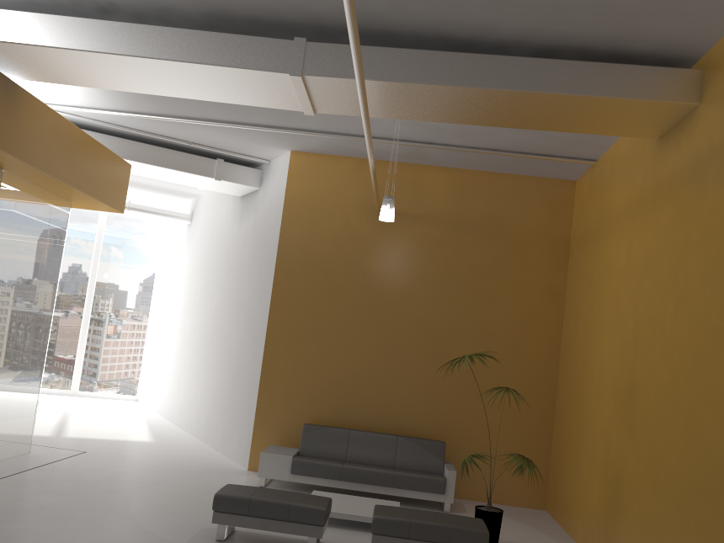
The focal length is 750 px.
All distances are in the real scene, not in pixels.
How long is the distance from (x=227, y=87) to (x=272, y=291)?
414 cm

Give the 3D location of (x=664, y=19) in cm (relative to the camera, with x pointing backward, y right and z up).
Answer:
(-555, 225, 187)

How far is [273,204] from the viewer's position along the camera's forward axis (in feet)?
36.0

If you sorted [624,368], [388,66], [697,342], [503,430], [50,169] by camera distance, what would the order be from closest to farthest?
[697,342] < [388,66] < [624,368] < [50,169] < [503,430]

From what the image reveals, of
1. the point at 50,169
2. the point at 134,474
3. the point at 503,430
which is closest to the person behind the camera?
the point at 50,169

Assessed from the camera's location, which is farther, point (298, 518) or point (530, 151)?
point (530, 151)

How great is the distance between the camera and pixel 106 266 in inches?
676

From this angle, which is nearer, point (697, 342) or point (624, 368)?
point (697, 342)

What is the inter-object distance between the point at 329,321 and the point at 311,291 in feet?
1.58

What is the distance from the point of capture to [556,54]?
20.9 feet

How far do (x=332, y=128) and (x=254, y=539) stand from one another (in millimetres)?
4962

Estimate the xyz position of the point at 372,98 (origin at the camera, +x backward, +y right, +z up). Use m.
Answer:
(-6.62, 0.09, 1.54)

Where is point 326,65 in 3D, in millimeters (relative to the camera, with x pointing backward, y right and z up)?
(-6212, -298, 1720)

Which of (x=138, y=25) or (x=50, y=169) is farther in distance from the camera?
(x=50, y=169)

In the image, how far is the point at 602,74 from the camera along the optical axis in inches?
240

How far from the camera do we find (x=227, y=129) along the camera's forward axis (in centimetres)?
994

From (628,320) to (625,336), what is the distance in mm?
169

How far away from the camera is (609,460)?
24.3 feet

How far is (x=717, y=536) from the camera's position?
485cm

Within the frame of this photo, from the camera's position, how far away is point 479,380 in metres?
10.2

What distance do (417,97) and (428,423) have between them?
5137mm

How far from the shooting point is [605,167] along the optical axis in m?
8.85

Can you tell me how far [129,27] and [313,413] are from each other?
5.76 metres
